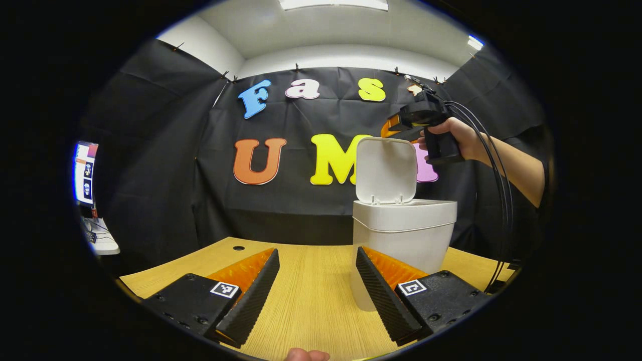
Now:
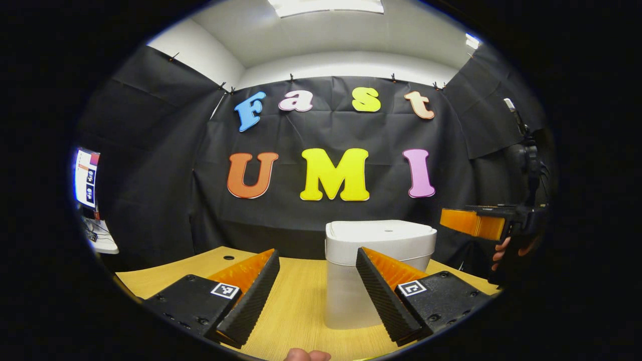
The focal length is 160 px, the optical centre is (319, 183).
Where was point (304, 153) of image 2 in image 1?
[313, 139]
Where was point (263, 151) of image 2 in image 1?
[270, 137]
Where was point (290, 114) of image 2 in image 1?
[297, 101]
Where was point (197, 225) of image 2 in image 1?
[201, 215]
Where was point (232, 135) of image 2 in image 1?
[237, 122]
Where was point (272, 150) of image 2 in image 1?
[279, 136]
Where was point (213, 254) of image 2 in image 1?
[217, 248]
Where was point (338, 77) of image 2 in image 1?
[344, 68]
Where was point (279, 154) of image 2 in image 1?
[287, 139]
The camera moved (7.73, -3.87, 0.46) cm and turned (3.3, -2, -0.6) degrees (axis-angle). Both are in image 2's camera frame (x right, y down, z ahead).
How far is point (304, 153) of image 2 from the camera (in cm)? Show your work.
Match in image 1: (313, 139)
Lens distortion: too large to triangulate
Depth by eye ≈ 80.3 cm
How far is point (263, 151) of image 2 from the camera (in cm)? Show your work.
Match in image 1: (270, 137)
Lens distortion: too large to triangulate
Depth by eye ≈ 83.1 cm
